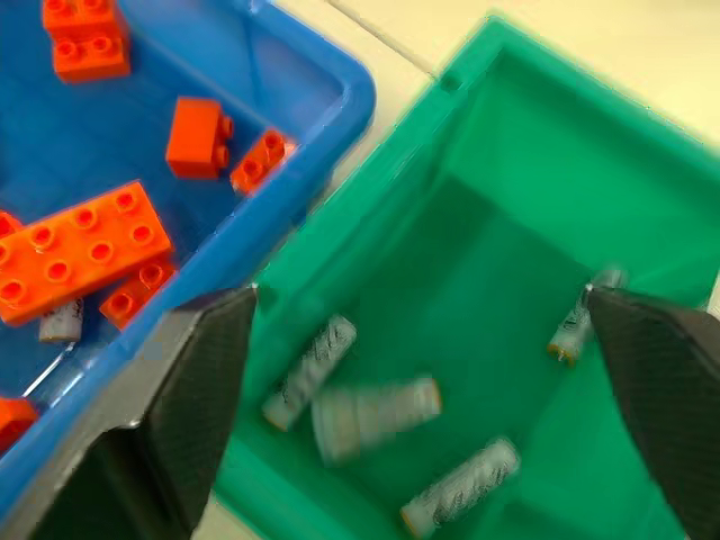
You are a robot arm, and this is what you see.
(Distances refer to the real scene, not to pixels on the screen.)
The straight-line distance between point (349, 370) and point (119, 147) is 0.16 metres.
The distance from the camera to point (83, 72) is 0.22 metres.
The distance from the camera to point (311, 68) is 0.17 metres.
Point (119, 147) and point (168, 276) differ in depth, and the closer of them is point (168, 276).
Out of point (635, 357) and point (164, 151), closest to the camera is point (635, 357).
